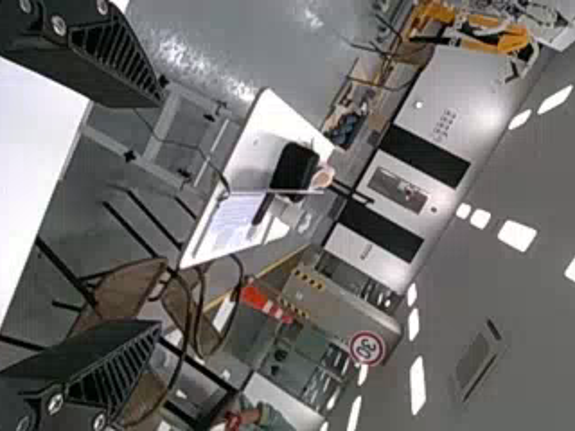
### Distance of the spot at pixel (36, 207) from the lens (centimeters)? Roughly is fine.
52

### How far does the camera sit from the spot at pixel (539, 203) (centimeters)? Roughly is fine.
464

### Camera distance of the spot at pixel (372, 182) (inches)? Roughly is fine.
370

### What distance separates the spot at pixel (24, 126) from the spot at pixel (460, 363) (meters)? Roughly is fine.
4.78

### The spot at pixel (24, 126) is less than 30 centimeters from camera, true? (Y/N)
N.

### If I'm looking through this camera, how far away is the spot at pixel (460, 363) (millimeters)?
4273

